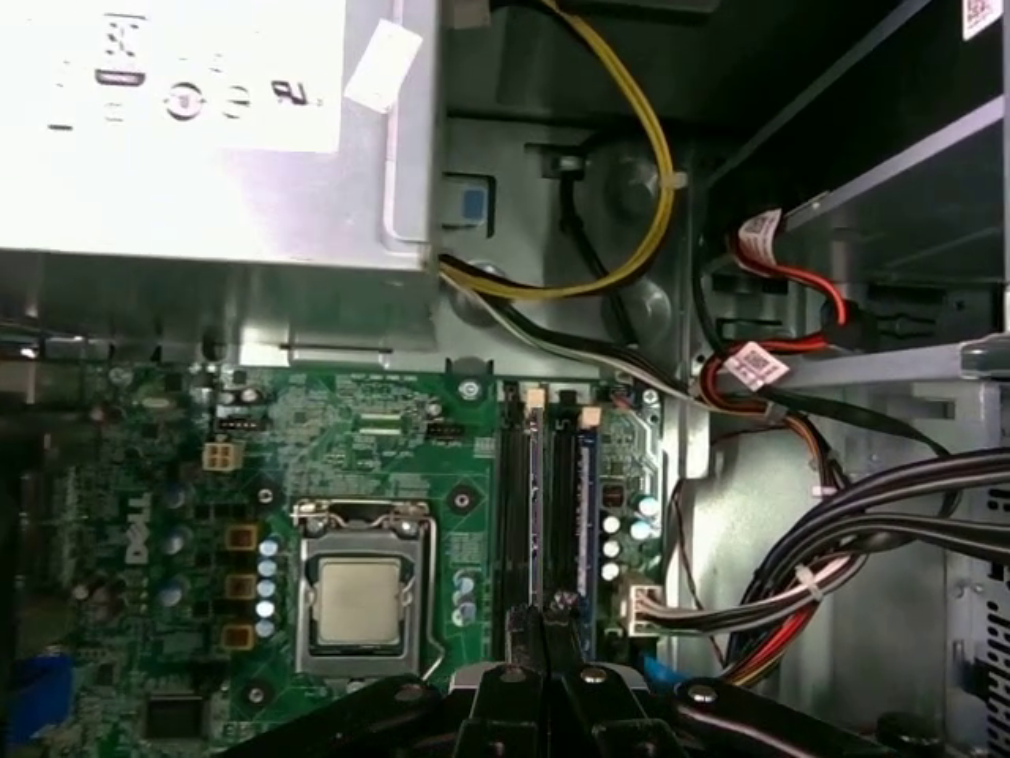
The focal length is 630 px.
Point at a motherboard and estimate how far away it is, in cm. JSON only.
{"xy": [286, 537], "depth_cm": 23.6}
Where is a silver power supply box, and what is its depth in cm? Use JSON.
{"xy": [218, 165], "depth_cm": 10.3}
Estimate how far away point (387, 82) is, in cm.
10.5
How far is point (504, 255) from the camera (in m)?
0.261
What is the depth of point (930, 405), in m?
0.220
